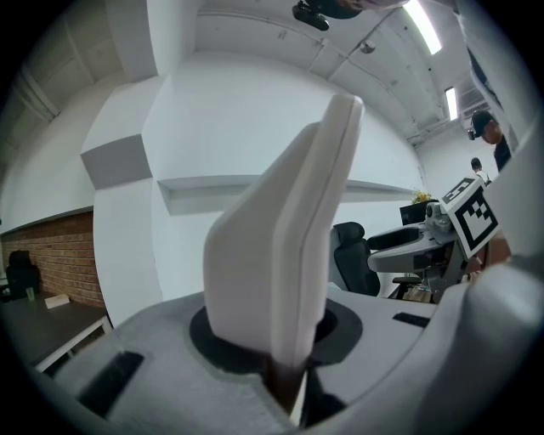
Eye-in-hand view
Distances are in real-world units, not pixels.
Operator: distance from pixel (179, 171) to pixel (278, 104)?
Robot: 85.3 centimeters.
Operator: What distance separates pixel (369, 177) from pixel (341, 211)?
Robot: 45.7 centimeters.
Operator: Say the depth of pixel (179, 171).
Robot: 52.7 centimeters.
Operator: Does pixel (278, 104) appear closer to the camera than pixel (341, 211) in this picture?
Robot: Yes.
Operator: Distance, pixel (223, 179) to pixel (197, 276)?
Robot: 55.7 centimeters.
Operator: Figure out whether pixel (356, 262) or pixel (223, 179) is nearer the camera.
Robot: Pixel (223, 179).
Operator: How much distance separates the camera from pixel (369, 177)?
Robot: 101.7 centimeters.
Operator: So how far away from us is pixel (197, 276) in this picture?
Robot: 62.0 centimeters.
